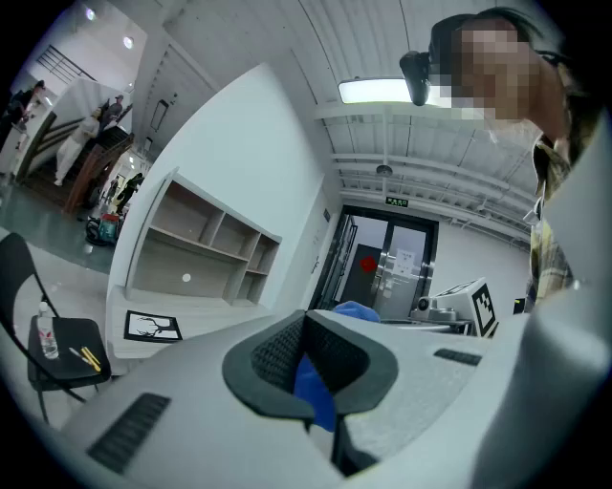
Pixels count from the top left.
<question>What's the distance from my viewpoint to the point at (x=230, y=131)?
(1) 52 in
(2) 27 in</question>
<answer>2</answer>
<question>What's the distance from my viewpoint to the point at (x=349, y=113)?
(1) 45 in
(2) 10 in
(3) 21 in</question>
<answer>1</answer>
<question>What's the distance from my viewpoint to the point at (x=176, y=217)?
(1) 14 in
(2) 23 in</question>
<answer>2</answer>
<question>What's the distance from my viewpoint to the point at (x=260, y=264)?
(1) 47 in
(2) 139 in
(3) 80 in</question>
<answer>1</answer>
